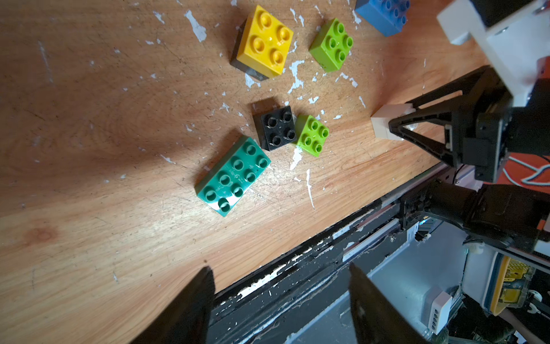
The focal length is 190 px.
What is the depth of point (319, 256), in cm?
27.8
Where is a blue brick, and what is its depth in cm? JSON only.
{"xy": [383, 14], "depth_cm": 21.4}
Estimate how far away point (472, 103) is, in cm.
17.2
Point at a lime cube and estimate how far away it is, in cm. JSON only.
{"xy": [312, 135], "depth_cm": 20.0}
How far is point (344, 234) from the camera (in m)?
0.297
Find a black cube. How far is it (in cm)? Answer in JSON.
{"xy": [275, 127], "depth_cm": 17.7}
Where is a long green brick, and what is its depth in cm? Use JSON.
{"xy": [233, 175], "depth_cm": 16.8}
